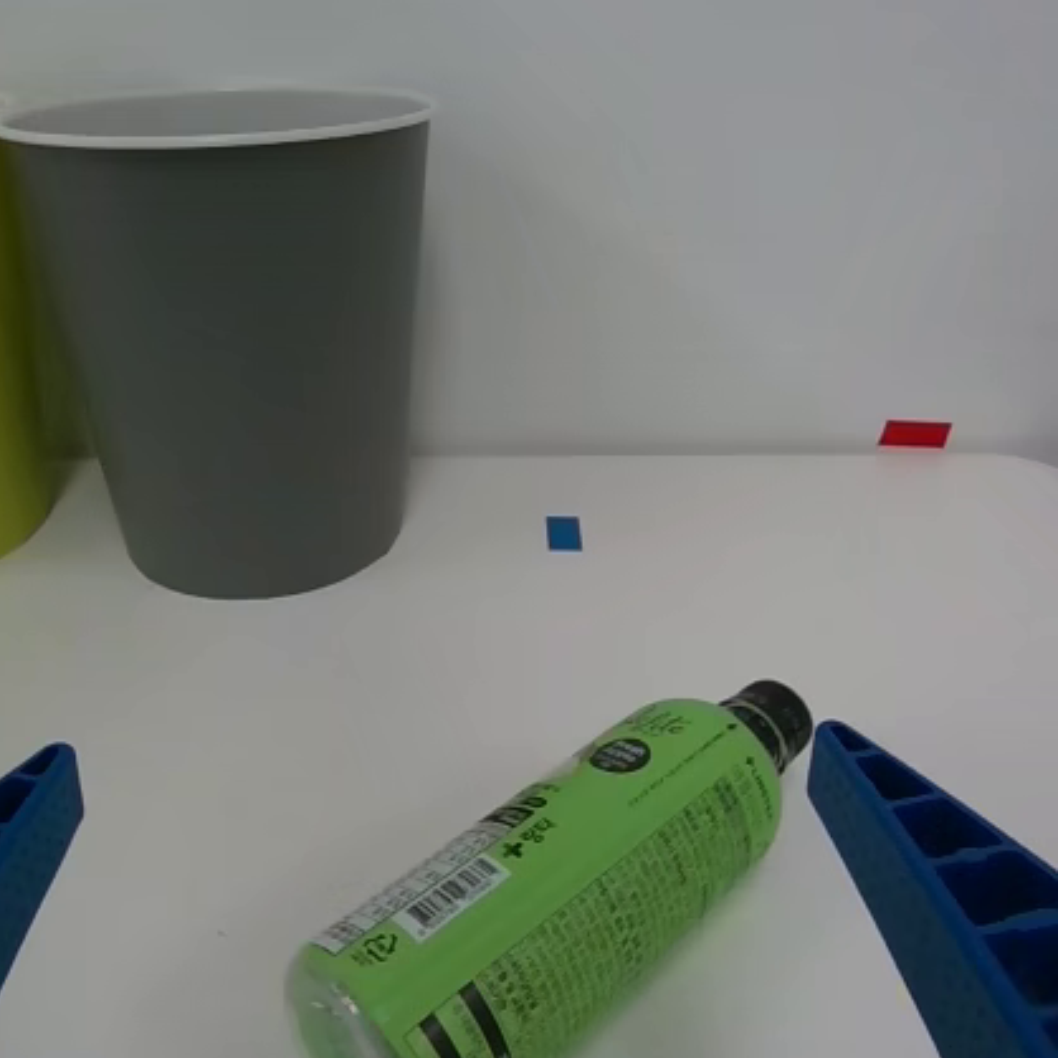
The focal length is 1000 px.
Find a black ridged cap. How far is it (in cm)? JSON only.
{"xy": [778, 717], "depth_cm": 35.8}
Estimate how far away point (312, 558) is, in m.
0.509
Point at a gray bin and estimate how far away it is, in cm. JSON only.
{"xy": [236, 325], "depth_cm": 43.2}
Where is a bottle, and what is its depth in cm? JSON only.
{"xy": [423, 1021], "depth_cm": 23.9}
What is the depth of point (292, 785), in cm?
39.1
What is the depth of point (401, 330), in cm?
49.8
